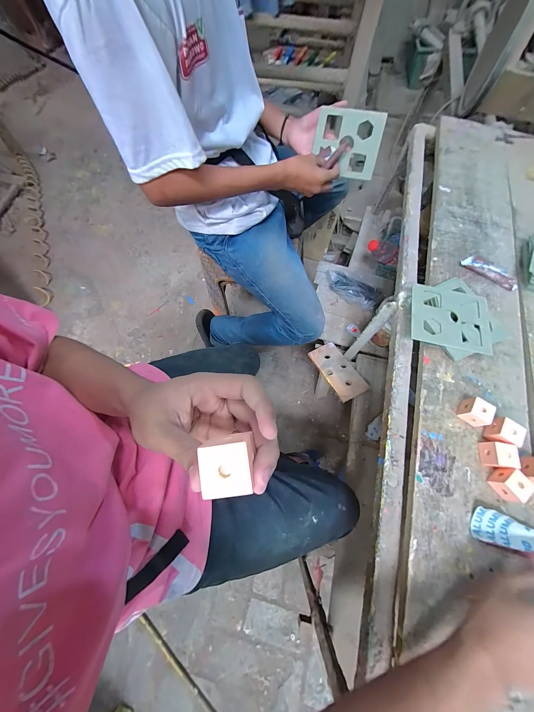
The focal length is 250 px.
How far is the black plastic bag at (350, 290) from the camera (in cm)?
85.7
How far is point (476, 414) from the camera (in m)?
0.370
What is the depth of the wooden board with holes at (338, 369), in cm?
75.3
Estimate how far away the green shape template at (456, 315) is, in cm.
45.0
